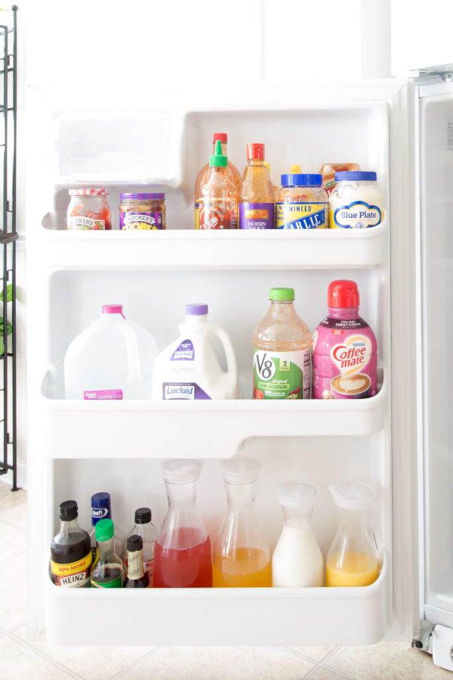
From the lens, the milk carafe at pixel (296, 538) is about 5 feet away.
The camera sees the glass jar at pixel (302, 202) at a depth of 5 feet.
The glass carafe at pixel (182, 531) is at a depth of 5 feet.
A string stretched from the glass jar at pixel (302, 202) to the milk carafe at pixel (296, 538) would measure 2 feet.
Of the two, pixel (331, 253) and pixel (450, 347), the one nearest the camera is pixel (331, 253).
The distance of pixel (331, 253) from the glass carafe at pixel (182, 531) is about 2 feet.
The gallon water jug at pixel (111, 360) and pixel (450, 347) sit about 2 feet from each other.
